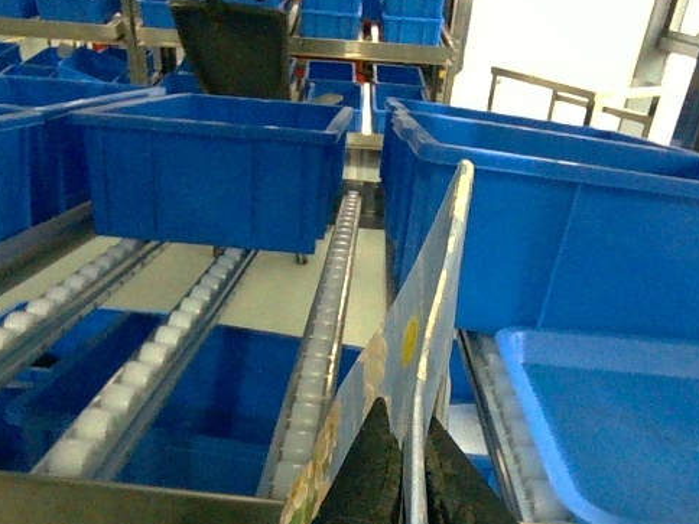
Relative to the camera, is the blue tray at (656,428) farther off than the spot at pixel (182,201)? No
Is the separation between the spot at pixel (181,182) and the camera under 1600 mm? Yes
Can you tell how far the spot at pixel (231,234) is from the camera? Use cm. Around 76.8 cm
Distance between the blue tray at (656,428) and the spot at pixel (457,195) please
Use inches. Around 15.6 in
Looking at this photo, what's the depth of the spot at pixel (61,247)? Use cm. Around 72.7 cm
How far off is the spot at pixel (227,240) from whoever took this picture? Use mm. Around 771 mm
